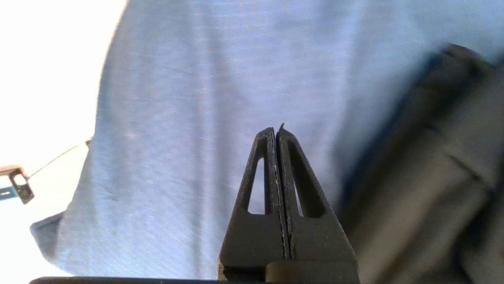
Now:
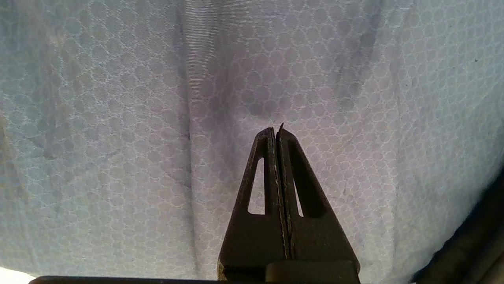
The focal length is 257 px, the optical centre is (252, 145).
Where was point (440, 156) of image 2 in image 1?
hidden
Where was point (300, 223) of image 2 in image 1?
on the gripper
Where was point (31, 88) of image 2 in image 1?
[112, 157]
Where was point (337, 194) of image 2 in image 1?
hidden
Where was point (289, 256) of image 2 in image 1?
on the gripper
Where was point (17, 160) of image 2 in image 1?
[95, 199]
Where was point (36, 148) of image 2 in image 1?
[108, 193]
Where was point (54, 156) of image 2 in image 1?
[117, 199]
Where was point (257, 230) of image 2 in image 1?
on the gripper
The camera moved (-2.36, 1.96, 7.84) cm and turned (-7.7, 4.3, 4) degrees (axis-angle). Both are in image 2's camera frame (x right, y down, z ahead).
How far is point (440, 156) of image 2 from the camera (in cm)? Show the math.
In image 1: hidden, so can't triangulate
Estimated depth ≈ 17.9 cm
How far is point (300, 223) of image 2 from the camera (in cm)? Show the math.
In image 1: it moves with the camera, so can't triangulate
Estimated depth ≈ 7.6 cm
